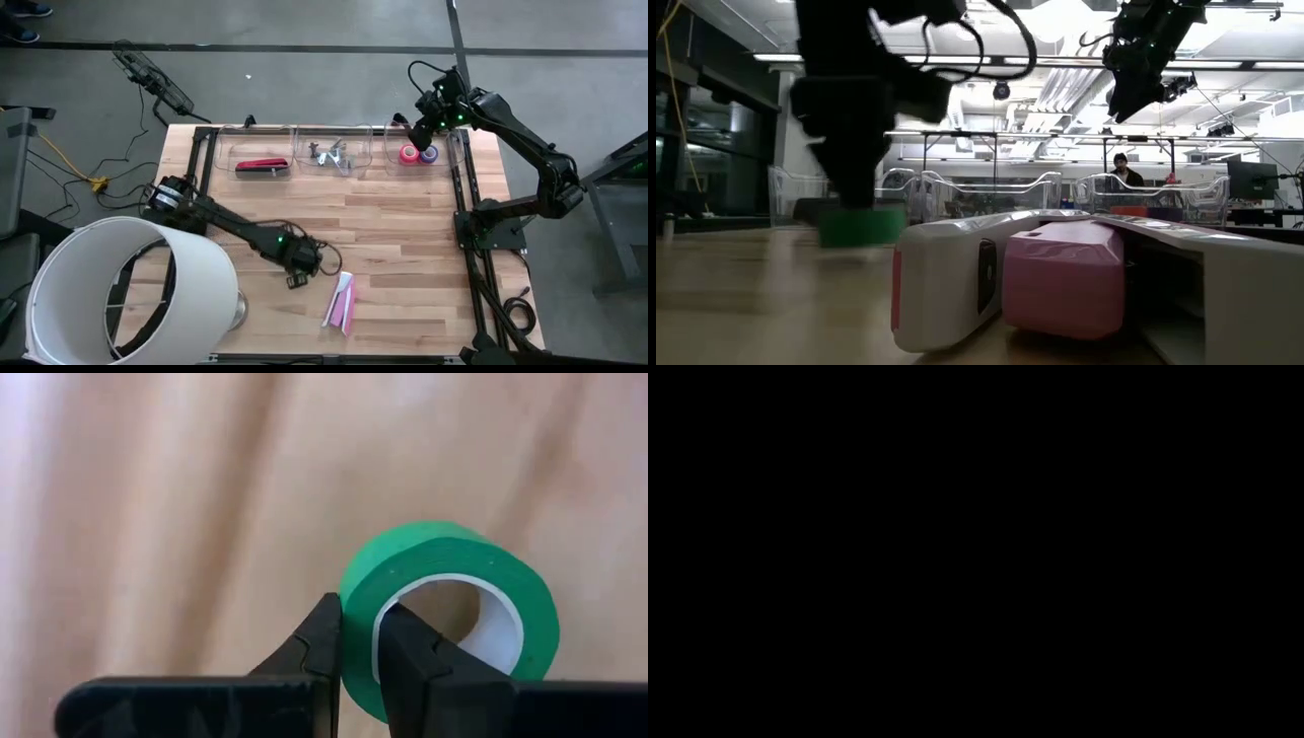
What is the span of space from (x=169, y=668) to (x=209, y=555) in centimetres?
5.4

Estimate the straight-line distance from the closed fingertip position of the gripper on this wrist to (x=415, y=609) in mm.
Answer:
31

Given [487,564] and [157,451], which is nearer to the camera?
[487,564]

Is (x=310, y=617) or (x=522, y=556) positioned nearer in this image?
(x=310, y=617)

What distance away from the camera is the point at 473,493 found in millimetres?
119

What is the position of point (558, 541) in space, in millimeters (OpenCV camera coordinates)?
(86, -6, 119)

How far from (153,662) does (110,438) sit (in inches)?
3.68

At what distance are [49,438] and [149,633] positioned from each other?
0.09 meters

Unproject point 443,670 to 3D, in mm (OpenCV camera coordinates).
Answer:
(22, 21, 61)

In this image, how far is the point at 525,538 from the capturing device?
12.0 centimetres

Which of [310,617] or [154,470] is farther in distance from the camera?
[154,470]

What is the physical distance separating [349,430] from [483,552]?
0.212 ft

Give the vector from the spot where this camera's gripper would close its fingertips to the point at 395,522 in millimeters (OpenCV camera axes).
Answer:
(16, -32, 14)

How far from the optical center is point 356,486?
0.401ft

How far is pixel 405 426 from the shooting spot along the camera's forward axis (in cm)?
11.7

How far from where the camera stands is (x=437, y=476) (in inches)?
4.69

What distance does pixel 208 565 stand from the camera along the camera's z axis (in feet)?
0.43

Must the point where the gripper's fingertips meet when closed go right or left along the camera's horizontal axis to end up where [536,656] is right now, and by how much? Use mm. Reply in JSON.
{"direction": "right", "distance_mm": 52}

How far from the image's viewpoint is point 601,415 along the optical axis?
0.11m

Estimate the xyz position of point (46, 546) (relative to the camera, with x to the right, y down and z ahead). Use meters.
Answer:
(-0.118, -0.005, 0.136)

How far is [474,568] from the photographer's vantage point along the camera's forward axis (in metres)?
0.09

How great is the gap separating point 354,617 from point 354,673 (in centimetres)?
1.7

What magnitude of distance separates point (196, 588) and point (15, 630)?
0.09 m

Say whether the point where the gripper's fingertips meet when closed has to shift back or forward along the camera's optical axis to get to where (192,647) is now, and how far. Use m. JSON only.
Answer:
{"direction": "forward", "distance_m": 0.029}

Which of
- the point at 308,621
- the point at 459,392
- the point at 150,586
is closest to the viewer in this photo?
the point at 308,621

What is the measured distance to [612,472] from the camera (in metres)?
0.11

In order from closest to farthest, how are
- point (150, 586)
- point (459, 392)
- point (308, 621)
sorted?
1. point (308, 621)
2. point (459, 392)
3. point (150, 586)
